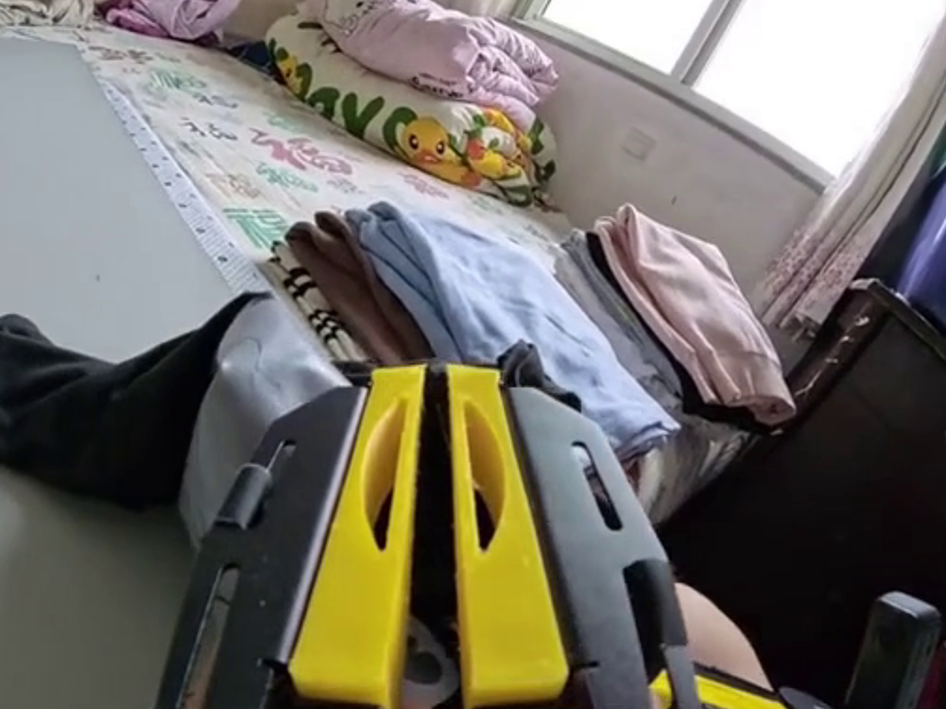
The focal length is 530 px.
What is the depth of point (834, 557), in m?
0.909
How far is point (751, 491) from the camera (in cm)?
103.8
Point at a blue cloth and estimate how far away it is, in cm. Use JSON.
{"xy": [471, 296], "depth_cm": 59.9}
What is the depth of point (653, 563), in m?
0.074
